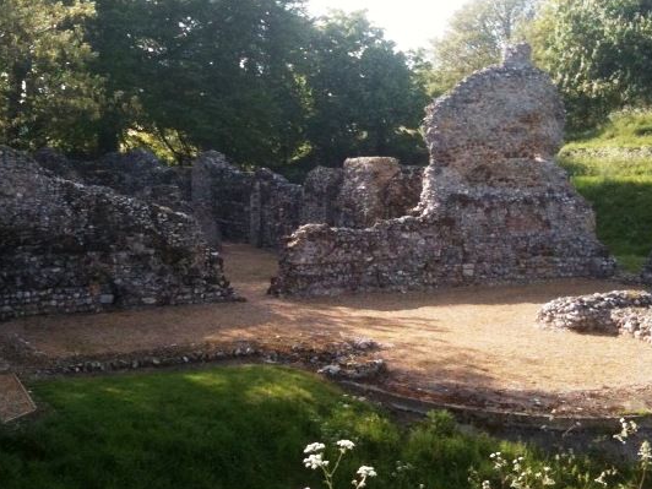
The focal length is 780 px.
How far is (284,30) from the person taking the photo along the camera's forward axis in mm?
38898

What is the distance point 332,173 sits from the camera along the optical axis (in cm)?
2681

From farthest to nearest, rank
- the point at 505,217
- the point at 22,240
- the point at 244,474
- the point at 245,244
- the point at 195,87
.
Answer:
the point at 195,87 → the point at 245,244 → the point at 505,217 → the point at 22,240 → the point at 244,474

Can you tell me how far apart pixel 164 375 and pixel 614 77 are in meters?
37.1

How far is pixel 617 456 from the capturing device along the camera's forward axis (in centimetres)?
1065

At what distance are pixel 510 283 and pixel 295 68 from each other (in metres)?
22.5

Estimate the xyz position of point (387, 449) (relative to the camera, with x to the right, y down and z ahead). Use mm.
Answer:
(810, 2680, 10288)

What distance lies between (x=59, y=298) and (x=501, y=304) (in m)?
10.0

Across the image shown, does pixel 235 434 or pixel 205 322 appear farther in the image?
pixel 205 322

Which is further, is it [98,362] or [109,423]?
[98,362]

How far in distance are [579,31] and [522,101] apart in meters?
22.7

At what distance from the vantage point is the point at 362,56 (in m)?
42.0

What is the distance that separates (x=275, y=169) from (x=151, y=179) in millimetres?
14462

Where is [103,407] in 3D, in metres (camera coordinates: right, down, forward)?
(-2.82, 2.06, 9.91)

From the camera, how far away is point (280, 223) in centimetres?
2804

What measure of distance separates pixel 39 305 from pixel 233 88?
78.3ft

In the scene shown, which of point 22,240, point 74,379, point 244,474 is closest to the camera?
point 244,474

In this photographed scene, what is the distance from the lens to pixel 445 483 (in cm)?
994

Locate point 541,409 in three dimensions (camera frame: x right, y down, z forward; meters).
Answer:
(3.06, 2.35, 11.18)

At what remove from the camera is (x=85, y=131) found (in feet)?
105

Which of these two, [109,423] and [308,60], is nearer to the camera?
[109,423]

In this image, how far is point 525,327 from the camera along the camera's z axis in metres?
16.2

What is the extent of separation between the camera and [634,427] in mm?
8629
